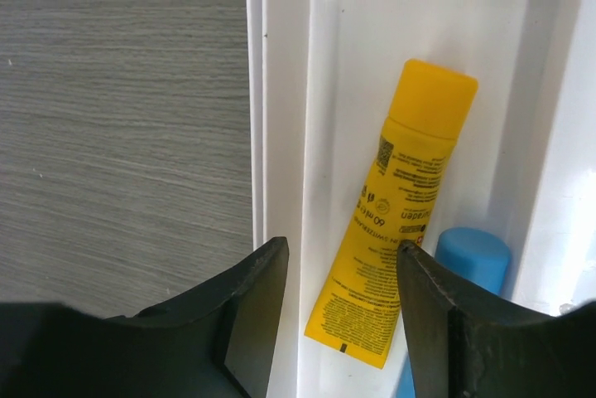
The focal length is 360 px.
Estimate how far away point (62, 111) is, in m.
0.22
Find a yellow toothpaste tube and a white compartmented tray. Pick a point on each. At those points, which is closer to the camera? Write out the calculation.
Yellow toothpaste tube: pixel (352, 322), depth ≈ 17.1 cm
White compartmented tray: pixel (574, 177), depth ≈ 14.4 cm
Comparison: 14.4 < 17.1
Closer to the camera: white compartmented tray
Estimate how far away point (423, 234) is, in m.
0.16
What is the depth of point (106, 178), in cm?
22.6
